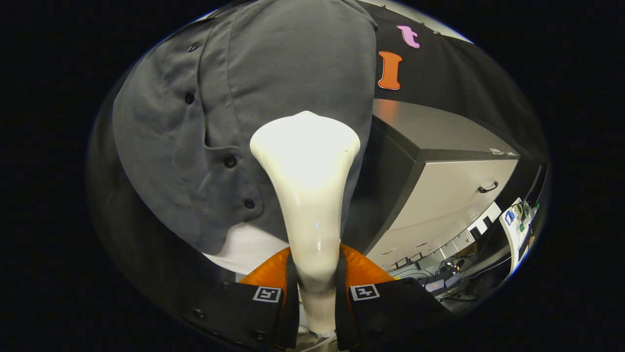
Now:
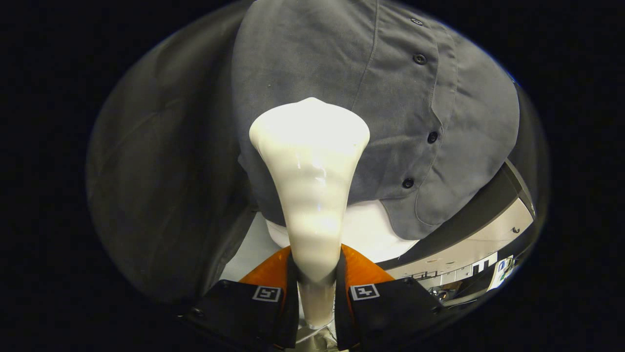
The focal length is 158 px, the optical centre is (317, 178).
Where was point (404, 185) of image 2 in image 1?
[245, 205]
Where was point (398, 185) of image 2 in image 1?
[240, 207]
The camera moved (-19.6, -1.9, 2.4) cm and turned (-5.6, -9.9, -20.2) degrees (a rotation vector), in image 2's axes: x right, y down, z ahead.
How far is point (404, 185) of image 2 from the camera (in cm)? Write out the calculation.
Same point in image 1: (245, 205)
Lens distortion: too large to triangulate
Depth ≈ 20.1 cm
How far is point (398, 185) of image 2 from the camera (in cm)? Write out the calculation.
Same point in image 1: (240, 207)
Lens distortion: too large to triangulate
Depth ≈ 20.2 cm
